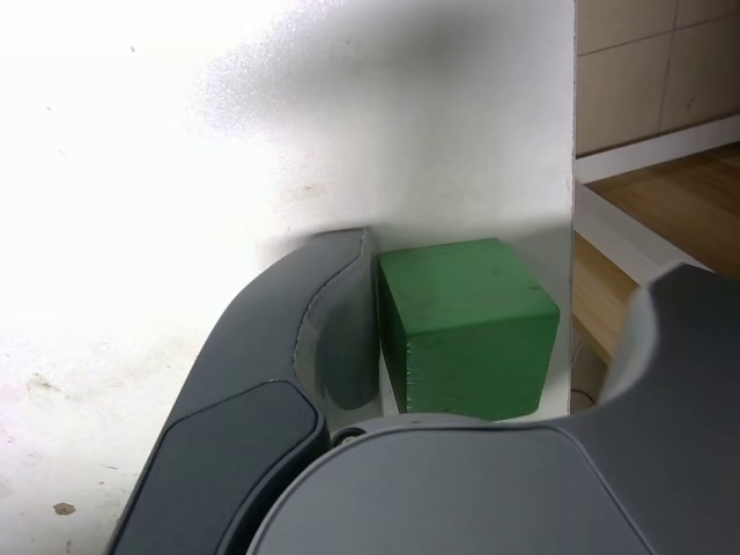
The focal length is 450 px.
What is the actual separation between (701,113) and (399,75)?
3.643 ft

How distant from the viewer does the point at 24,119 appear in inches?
4.17

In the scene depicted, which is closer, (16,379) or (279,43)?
(279,43)

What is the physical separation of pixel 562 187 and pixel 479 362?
0.064m

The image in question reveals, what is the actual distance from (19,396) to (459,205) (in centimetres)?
15.6

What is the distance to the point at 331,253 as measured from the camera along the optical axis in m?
0.110

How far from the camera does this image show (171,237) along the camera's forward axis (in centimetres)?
12.8

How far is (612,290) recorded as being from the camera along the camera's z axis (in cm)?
67.8

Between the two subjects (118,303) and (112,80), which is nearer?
(112,80)

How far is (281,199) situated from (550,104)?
3.16 inches

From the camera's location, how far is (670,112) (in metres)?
0.921

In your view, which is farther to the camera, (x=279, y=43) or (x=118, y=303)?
(x=118, y=303)

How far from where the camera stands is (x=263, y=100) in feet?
0.369

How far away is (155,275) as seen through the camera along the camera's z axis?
0.437ft

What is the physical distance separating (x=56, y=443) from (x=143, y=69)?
13.7 cm

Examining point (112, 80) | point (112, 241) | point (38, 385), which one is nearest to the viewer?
point (112, 80)

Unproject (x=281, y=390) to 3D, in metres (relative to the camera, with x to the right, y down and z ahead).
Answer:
(-0.014, 0.018, 0.074)

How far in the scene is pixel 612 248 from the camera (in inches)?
27.95

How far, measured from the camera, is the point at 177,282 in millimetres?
136

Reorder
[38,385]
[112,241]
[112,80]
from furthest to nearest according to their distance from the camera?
[38,385]
[112,241]
[112,80]

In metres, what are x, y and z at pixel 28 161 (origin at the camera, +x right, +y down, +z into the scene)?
(-0.084, -0.029, 0.111)

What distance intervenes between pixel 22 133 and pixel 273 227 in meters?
0.064

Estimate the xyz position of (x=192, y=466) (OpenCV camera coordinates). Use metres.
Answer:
(-0.025, 0.027, 0.064)
